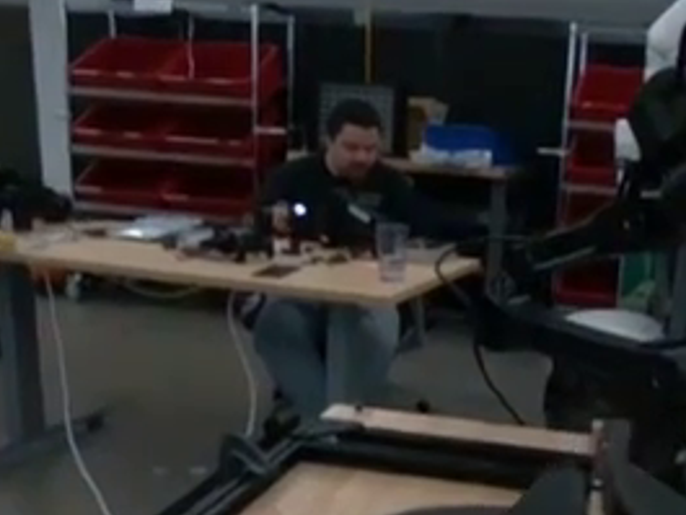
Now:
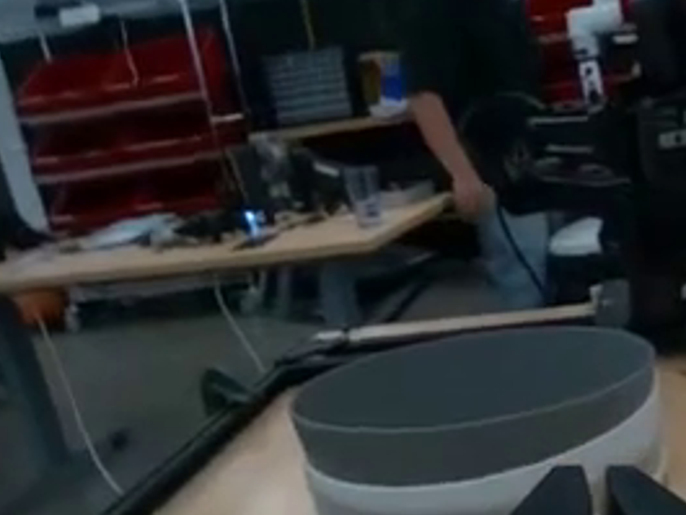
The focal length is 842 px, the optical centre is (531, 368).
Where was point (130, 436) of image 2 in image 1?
[106, 419]
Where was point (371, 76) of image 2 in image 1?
[417, 121]
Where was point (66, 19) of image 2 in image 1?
[139, 4]
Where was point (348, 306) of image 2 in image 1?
[351, 352]
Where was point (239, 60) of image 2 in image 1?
[294, 78]
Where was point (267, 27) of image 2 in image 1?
[329, 52]
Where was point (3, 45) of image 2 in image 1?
[72, 13]
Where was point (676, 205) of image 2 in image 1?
[679, 391]
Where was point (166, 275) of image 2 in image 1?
[183, 282]
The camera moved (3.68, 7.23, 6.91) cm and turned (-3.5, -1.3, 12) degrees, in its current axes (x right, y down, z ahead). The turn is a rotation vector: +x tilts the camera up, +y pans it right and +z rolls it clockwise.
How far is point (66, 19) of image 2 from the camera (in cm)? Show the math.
Same point in image 1: (139, 4)
Lens distortion: too large to triangulate
Depth by eye ≈ 471.6 cm
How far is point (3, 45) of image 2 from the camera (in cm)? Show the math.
Same point in image 1: (72, 13)
Lens distortion: too large to triangulate
Depth by eye ≈ 467.3 cm
